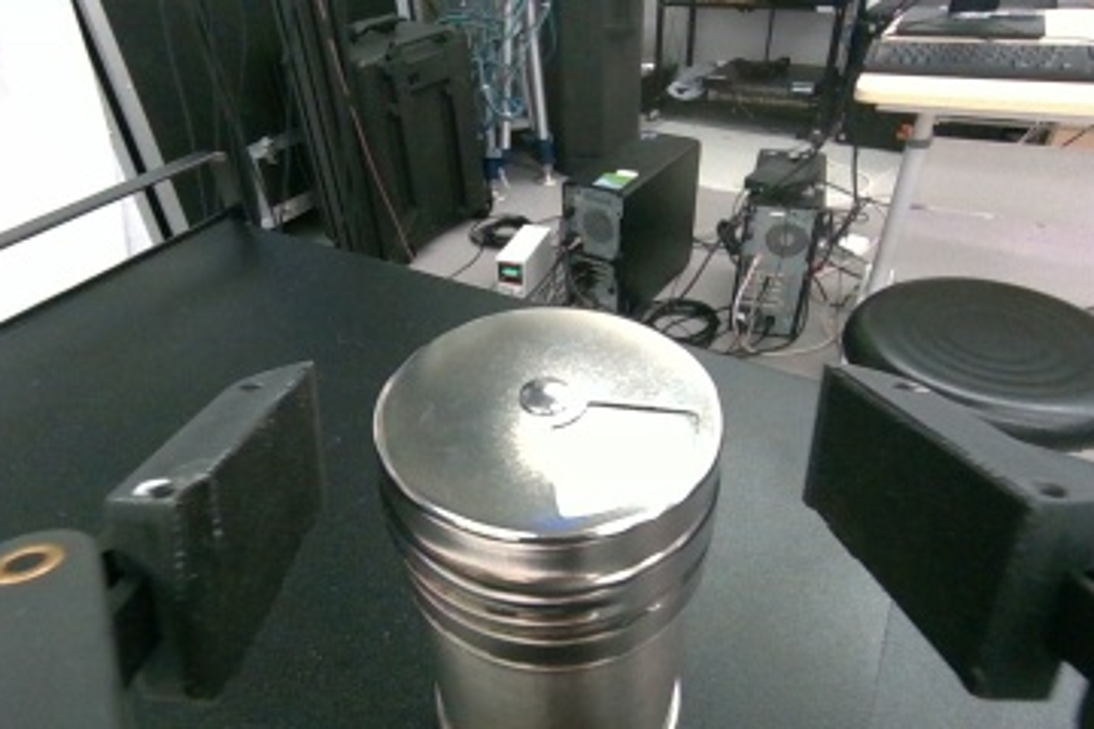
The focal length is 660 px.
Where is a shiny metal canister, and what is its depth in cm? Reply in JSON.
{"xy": [548, 502], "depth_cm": 6.6}
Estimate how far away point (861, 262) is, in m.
1.811
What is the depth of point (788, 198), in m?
1.393
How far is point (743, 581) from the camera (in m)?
0.144
